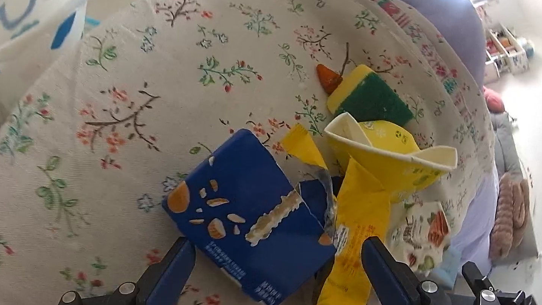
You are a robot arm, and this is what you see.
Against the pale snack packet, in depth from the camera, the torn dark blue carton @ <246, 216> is closer.
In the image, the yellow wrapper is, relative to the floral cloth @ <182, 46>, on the right.
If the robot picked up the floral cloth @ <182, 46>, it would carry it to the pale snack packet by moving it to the right in the frame.
